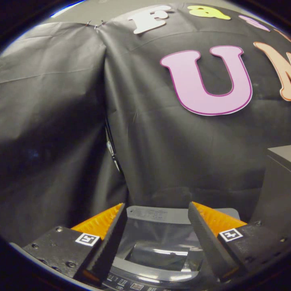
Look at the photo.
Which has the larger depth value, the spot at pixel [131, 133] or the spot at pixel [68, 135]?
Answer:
The spot at pixel [131, 133].
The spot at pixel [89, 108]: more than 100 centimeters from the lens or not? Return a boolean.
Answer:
False
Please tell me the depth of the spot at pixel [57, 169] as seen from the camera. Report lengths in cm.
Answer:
34.7 centimeters.
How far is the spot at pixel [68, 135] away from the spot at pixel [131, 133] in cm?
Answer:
22.8 centimeters.
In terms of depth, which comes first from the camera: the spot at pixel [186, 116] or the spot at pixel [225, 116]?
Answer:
The spot at pixel [225, 116].
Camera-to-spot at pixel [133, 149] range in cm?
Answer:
49.7 centimeters.
